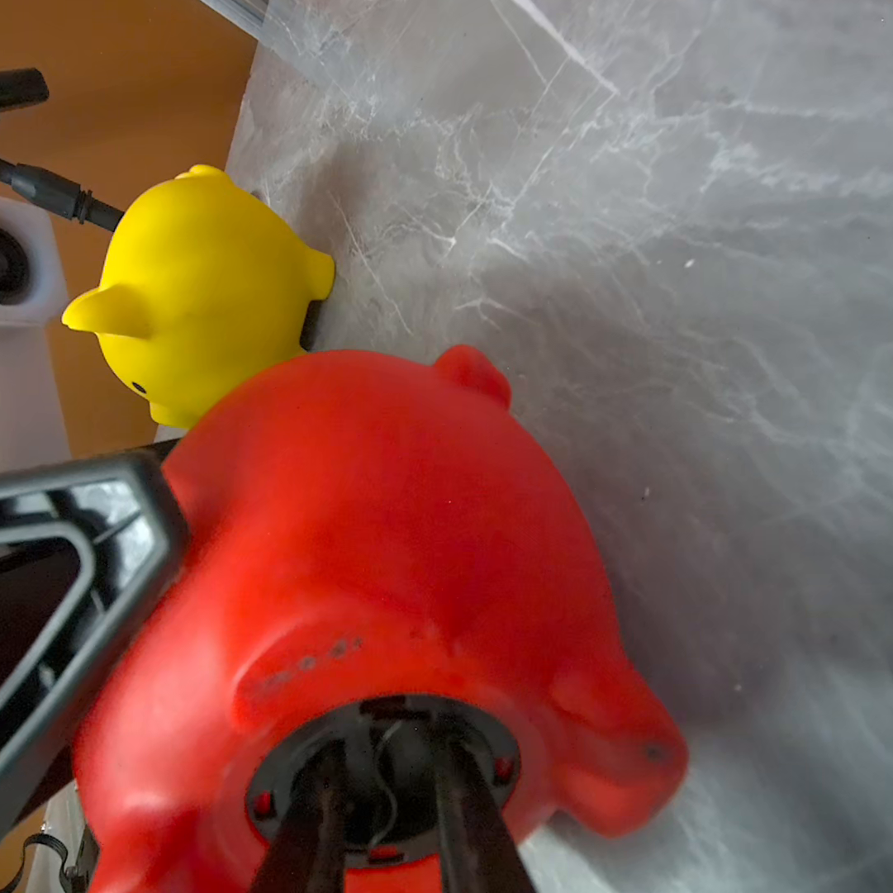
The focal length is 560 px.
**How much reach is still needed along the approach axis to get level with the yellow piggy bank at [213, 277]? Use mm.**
Roughly 195 millimetres ahead of the tips.

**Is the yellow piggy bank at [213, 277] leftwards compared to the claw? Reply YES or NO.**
YES

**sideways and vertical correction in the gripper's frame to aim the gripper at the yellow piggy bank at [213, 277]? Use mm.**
It's 83 millimetres to the left and 42 millimetres up in the gripper's frame.

